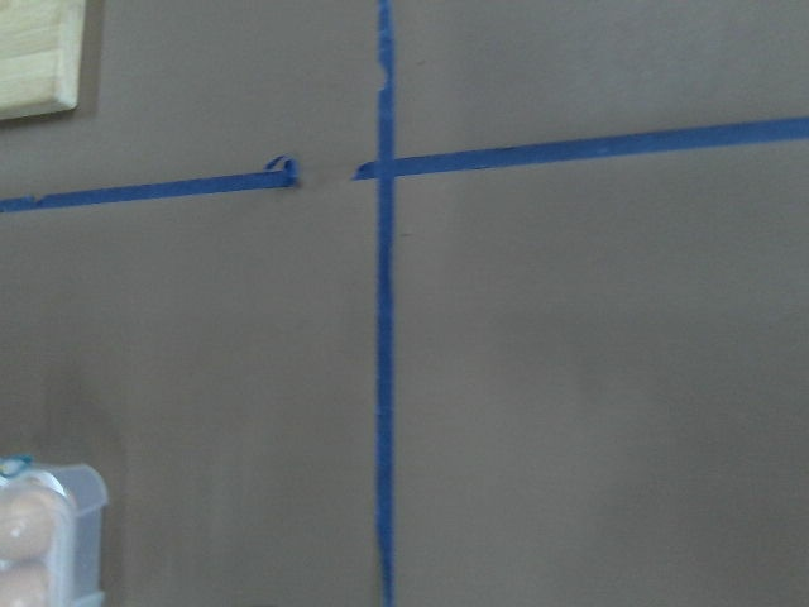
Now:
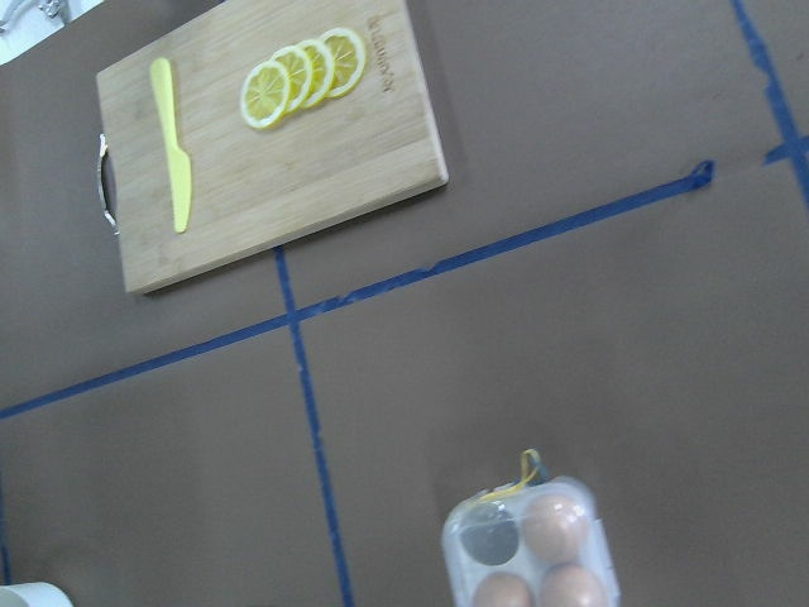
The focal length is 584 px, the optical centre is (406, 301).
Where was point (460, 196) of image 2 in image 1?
[84, 127]
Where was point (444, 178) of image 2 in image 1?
[65, 102]
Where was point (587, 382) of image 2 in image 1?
[132, 368]
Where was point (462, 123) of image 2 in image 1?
[105, 44]
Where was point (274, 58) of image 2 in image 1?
out of view
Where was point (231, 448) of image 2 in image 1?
out of view
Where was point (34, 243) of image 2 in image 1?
out of view
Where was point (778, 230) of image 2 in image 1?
[340, 258]
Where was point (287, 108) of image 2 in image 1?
out of view
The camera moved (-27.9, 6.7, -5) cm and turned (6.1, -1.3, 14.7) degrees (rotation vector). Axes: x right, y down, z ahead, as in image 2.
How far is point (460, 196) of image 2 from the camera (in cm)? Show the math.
Match in image 1: (84, 127)
Lens distortion: small
Without the rotation = (84, 127) rotated by (-6.1, 1.3, -14.7) degrees = (82, 276)
Parallax in x = 82 - 460 = -378 px
Pixels from centre = 82 - 406 = -324 px
Depth = (focal length * move right - pixels from centre * move ahead) / parallax = (584 * (-27.9) - (-324) * (-5)) / (-378) = (-16293.6 - 1620) / (-378) = -17913.6 / (-378) = 47.4 cm
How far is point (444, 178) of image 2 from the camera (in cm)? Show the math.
Match in image 1: (65, 102)
Lens distortion: small
Without the rotation = (65, 102) rotated by (-6.1, 1.3, -14.7) degrees = (60, 258)
Parallax in x = 60 - 444 = -384 px
Pixels from centre = 60 - 406 = -346 px
Depth = (focal length * move right - pixels from centre * move ahead) / parallax = (584 * (-27.9) - (-346) * (-5)) / (-384) = (-16293.6 - 1730) / (-384) = -18023.6 / (-384) = 46.9 cm
